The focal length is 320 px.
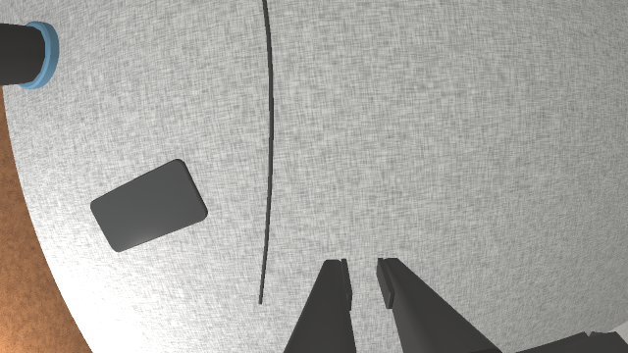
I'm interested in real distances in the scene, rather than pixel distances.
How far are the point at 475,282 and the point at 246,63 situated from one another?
39.1 cm

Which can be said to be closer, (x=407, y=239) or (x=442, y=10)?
(x=442, y=10)

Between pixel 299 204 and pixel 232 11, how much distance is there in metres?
0.218

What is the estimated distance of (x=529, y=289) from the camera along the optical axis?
38.9 cm

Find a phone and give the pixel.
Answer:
[149,206]

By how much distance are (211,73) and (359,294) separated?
0.311 metres

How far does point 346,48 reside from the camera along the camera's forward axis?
12.06 inches

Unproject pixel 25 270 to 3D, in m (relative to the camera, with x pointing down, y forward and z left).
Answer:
(0.171, 0.406, 0.527)

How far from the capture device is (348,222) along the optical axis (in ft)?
1.169

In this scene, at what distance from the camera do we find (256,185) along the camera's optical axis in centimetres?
34.5

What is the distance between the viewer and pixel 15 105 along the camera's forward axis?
0.314 metres

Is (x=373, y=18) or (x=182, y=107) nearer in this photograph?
(x=373, y=18)

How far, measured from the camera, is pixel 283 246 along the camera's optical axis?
0.365 m

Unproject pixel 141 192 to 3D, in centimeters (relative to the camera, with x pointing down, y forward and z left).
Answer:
(1.9, 33.9, 20.0)

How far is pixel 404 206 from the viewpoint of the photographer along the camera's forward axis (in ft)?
1.153

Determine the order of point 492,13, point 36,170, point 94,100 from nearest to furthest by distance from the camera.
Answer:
point 492,13
point 94,100
point 36,170

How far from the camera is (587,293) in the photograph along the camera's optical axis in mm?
399

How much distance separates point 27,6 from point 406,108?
0.519 m
